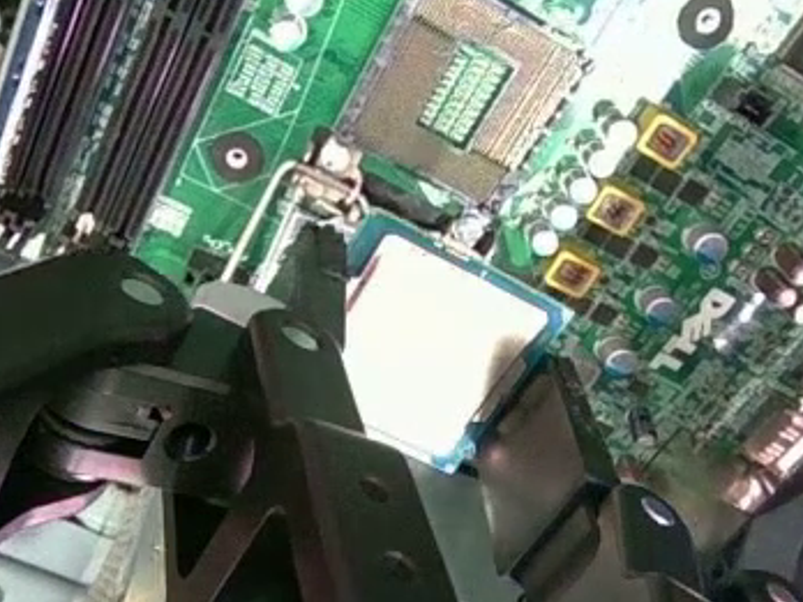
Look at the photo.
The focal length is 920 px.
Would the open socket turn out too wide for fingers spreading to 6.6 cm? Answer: No.
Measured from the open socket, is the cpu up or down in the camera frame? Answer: Down.
